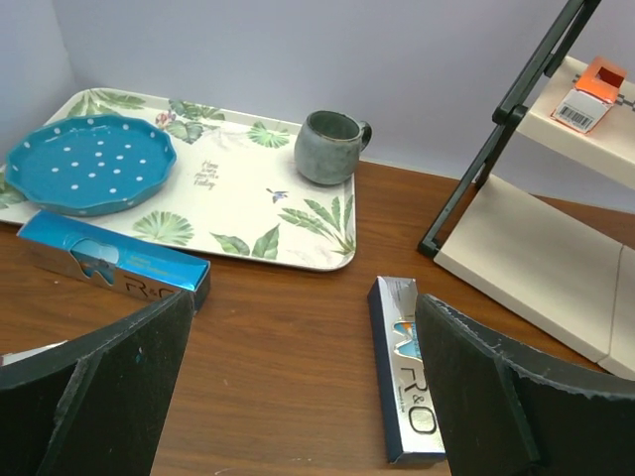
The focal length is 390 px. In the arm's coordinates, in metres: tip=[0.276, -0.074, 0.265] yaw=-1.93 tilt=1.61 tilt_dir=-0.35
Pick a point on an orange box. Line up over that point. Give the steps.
Orange box: at (591, 98)
Going straight down, the gripper lands at: (257, 471)
Error right in the picture ≈ 0.247 m
Error up in the picture ≈ 0.237 m
Picture right, in the arm's axes = (cos(yaw), sin(yaw)) = (cos(-1.93), sin(-1.93)) = (-0.352, -0.936)
Picture up, in the arm's axes = (-sin(yaw), cos(yaw)) = (0.936, -0.352)
Move = error right × picture right + error up × picture up = 0.247 × (-0.352, -0.936) + 0.237 × (0.936, -0.352) = (0.135, -0.315) m
Goal = tip + move = (0.276, -0.074) + (0.135, -0.315) = (0.411, -0.389) m
Length of the move = √(0.135² + (-0.315)²) = 0.343 m
Lined up before the move (within 0.02 m)? 0.343 ≥ 0.02, so no
